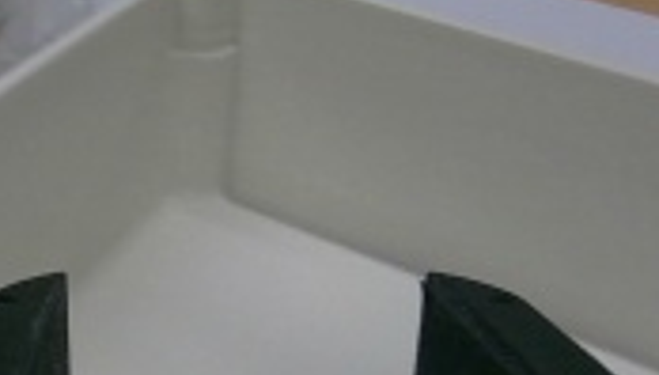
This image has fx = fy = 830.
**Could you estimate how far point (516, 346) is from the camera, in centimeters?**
9 cm.

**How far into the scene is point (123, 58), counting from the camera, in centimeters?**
23 cm.

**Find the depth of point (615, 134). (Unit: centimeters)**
23 cm.

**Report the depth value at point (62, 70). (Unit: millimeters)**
210 mm.

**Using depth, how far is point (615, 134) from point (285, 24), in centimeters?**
10 cm.

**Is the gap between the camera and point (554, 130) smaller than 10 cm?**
No.

